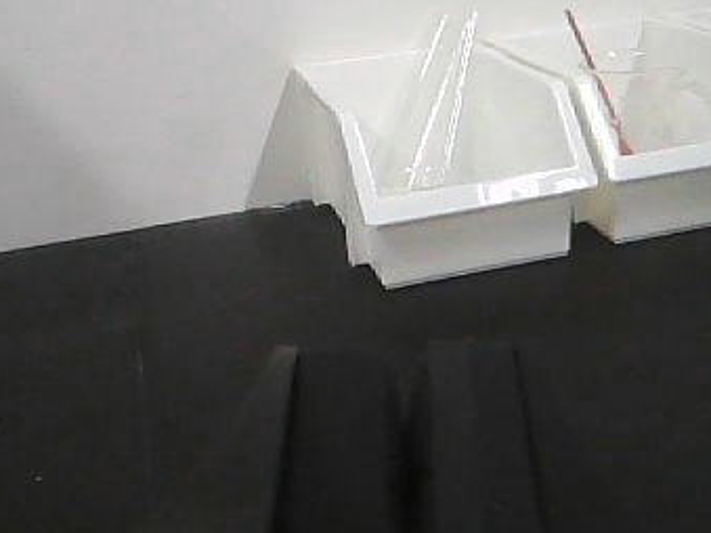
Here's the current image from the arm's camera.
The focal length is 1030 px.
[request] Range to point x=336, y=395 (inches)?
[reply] Approx. 4.2 in
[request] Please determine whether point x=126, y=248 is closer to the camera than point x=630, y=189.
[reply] No
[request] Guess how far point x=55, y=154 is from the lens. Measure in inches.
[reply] Approx. 31.3 in
